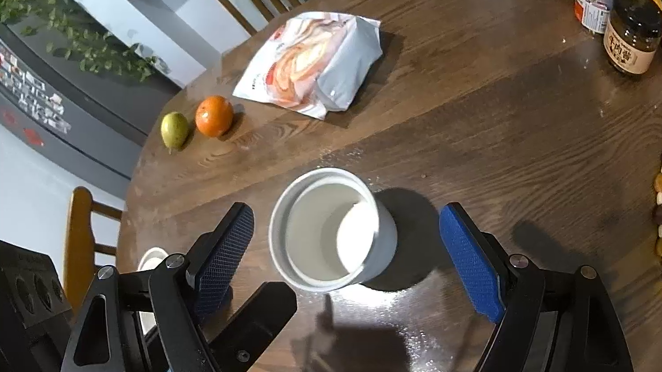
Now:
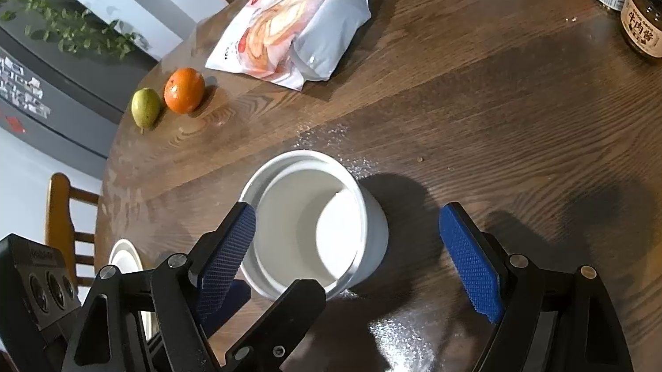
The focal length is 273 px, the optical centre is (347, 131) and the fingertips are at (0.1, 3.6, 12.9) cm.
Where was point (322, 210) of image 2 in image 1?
[342, 220]
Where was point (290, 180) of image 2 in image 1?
[317, 193]
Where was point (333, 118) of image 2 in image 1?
[351, 143]
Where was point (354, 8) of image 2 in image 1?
[368, 47]
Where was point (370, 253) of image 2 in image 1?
[380, 254]
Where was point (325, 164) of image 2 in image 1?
[346, 178]
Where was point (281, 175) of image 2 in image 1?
[310, 189]
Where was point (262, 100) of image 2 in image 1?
[287, 127]
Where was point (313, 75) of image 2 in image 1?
[334, 106]
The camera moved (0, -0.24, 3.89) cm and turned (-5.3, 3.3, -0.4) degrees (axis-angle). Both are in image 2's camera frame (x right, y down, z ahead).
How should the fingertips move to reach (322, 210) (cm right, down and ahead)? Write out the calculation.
Same point in image 1: (342, 220)
Lens distortion: small
Corrected for the turn = (342, 220) rotated by (5.3, -3.3, 0.4) degrees = (326, 193)
Parallax in y = 193 - 210 = -17 px
Pixels from centre = 193 - 131 = 62 px
Depth = (focal length × move down - pixels from centre × move ahead) / parallax = (273 × (-0.24) - 62 × 3.89) / (-17) = (-65.52 - 241.18) / (-17) = -306.7 / (-17) = 18.0 cm
Right of the camera ≈ -1.7 cm
Down from the camera ≈ 5.4 cm
Offset = (right, down, depth) - fingertips = (-1.7, 5.4, 18.0) - (0.1, 3.6, 12.9) = (-1.8, 1.8, 5.1) cm
Between the fingers? no
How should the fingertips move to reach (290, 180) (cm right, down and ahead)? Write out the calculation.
Same point in image 1: (317, 193)
Lens distortion: small
Corrected for the turn = (317, 193) rotated by (5.3, -3.3, 0.4) degrees = (301, 167)
Parallax in y = 167 - 180 = -13 px
Pixels from centre = 167 - 131 = 36 px
Depth = (focal length × move down - pixels from centre × move ahead) / parallax = (273 × (-0.24) - 36 × 3.89) / (-13) = (-65.52 - 140.04) / (-13) = -205.56 / (-13) = 15.8 cm
Right of the camera = (x - centre x) × depth / focal length = (290 - 347) × 15.8 / 273 = -3.3 cm
Down from the camera = (y - centre y) × depth / focal length = (180 - 131) × 15.8 / 273 = 2.8 cm
Offset = (right, down, depth) - fingertips = (-3.3, 2.8, 15.8) - (0.1, 3.6, 12.9) = (-3.4, -0.8, 2.9) cm
Between the fingers? no
